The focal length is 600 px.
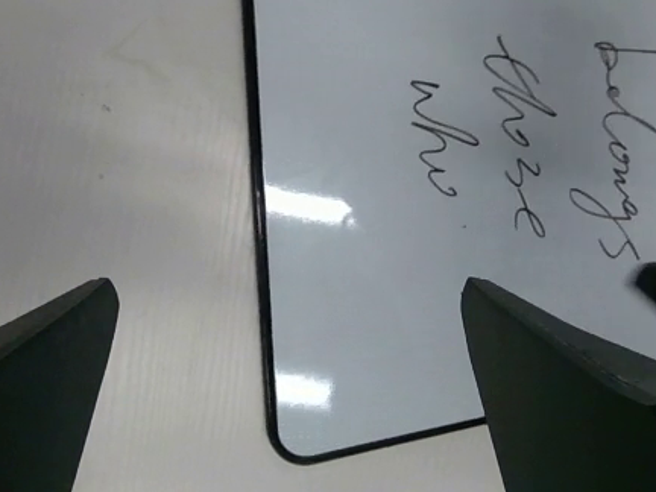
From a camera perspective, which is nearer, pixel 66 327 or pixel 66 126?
pixel 66 327

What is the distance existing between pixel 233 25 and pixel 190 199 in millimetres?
90

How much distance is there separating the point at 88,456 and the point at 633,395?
293 millimetres

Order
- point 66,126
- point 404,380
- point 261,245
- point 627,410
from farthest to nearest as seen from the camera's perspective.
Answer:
point 404,380, point 261,245, point 66,126, point 627,410

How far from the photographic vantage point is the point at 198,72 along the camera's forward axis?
0.954ft

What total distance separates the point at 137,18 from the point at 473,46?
187 millimetres

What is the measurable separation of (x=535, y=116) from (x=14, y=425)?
0.340 meters

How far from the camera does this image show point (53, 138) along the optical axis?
27.3 cm

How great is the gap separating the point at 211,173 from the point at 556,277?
0.232 m

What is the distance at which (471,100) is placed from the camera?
347 millimetres

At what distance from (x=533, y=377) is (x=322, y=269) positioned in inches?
8.91

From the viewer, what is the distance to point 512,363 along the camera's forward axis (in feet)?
0.395

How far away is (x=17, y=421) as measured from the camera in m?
0.095

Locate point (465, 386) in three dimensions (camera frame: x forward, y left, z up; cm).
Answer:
(38.2, -8.6, -8.8)

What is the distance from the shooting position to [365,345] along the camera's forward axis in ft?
1.152

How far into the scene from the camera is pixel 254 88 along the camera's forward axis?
302mm

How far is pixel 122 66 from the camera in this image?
0.278 meters

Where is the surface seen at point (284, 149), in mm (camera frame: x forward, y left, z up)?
(312, 23, 51)

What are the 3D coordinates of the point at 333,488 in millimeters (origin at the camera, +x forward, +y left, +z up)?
(362, -3, -144)

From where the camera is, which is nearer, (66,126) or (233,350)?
(66,126)

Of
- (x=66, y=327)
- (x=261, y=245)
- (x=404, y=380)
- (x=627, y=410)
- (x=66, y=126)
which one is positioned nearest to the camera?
(x=627, y=410)

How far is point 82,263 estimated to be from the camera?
28.8 centimetres

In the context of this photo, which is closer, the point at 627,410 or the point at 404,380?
the point at 627,410
